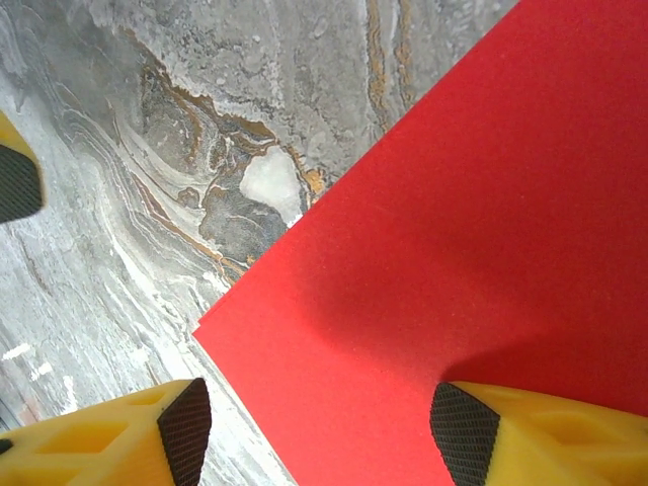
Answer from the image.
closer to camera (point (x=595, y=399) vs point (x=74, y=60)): point (x=595, y=399)
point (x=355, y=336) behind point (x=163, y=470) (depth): 1 inch
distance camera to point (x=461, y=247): 3 inches
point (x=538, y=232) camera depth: 3 inches
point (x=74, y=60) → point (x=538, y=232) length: 6 inches
